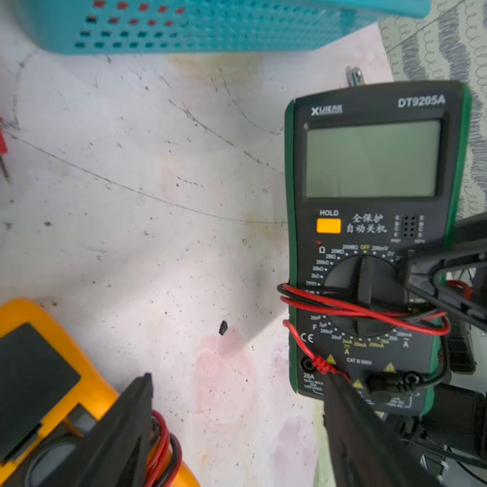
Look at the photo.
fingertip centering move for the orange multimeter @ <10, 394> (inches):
left by 3.6, then down by 0.6
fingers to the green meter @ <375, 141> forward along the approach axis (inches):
3.3
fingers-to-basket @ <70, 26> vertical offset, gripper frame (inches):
up by 4.5
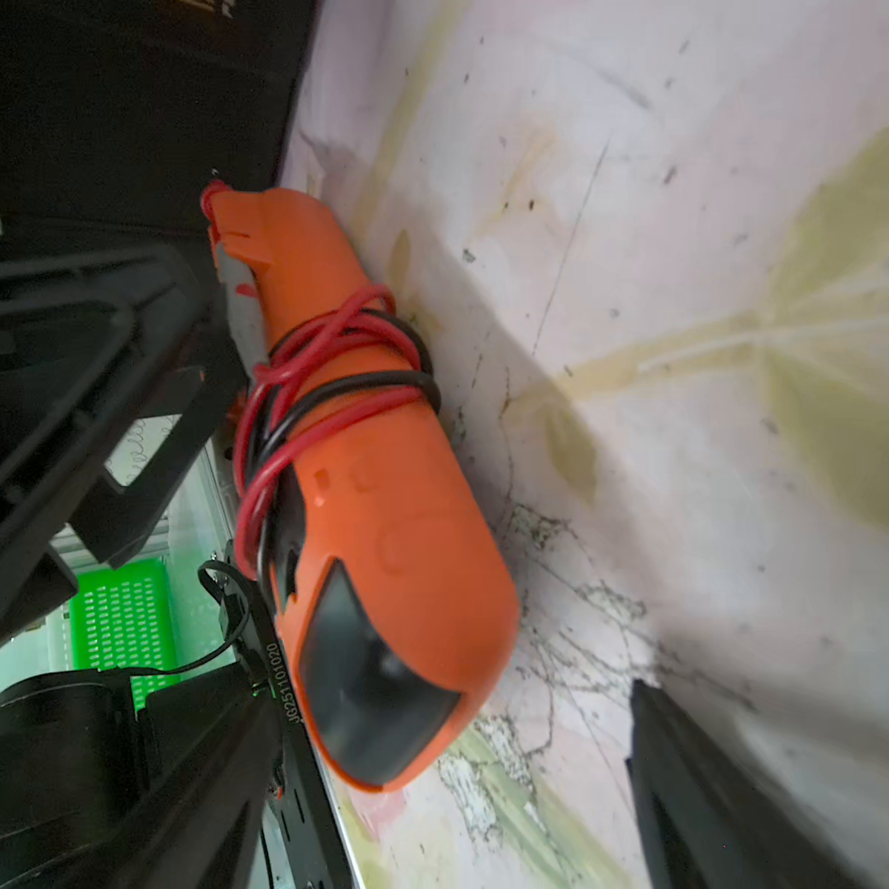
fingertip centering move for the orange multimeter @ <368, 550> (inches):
left by 0.6, then up by 1.1
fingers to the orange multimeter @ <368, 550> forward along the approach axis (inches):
0.6
